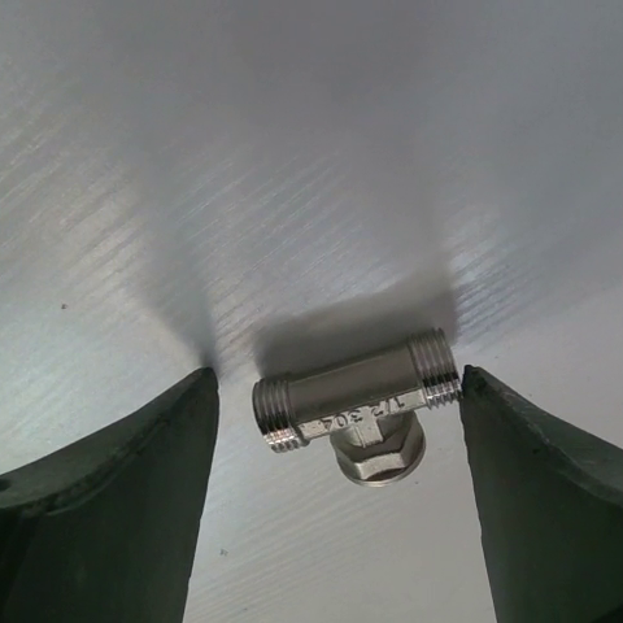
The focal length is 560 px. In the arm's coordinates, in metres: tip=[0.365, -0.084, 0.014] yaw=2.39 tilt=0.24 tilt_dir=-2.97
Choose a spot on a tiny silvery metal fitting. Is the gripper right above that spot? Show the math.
Tiny silvery metal fitting: at (351, 401)
Where the gripper would land: (338, 379)
Offset right in the picture ≈ 0.002 m
Offset up in the picture ≈ 0.002 m
Picture right, in the arm's axes = (cos(yaw), sin(yaw)) = (cos(2.39), sin(2.39)) = (-0.731, 0.683)
Picture up, in the arm's axes = (-sin(yaw), cos(yaw)) = (-0.683, -0.731)
Move = offset right × picture right + offset up × picture up = 0.002 × (-0.731, 0.683) + 0.002 × (-0.683, -0.731) = (-0.003, 0.000) m
Goal = tip + move = (0.365, -0.084) + (-0.003, 0.000) = (0.362, -0.084) m
Distance to move = √((-0.003)² + 0.000²) = 0.003 m
Lined up (within 0.02 m)? 0.003 < 0.02, so yes
